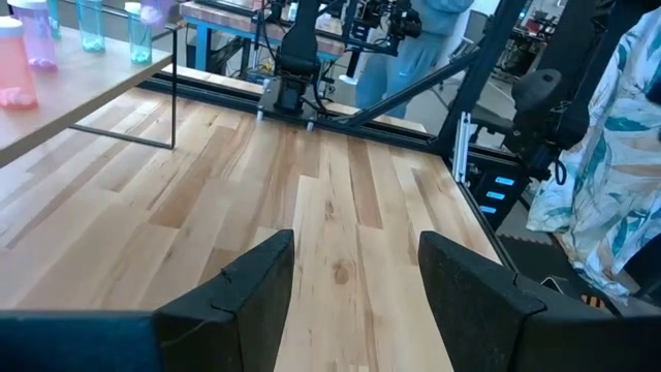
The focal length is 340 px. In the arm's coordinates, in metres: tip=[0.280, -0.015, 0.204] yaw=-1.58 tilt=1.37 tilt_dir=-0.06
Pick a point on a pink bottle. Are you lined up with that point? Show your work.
Pink bottle: at (17, 84)
Where the gripper would land if lowered straight down: below the picture
Gap right in the picture ≈ -0.248 m
Gap up in the picture ≈ 0.175 m
Picture right, in the arm's axes = (cos(yaw), sin(yaw)) = (cos(-1.58), sin(-1.58)) = (-0.009, -1.000)
Picture up, in the arm's axes = (-sin(yaw), cos(yaw)) = (1.000, -0.009)
Move = gap right · picture right + gap up · picture up = -0.248 · (-0.009, -1.000) + 0.175 · (1.000, -0.009) = (0.177, 0.246) m
New position = tip + move = (0.280, -0.015) + (0.177, 0.246) = (0.457, 0.231) m
Length of the move = √(0.177² + 0.246²) = 0.303 m
Lined up (within 0.02 m)? 0.303 ≥ 0.02, so no
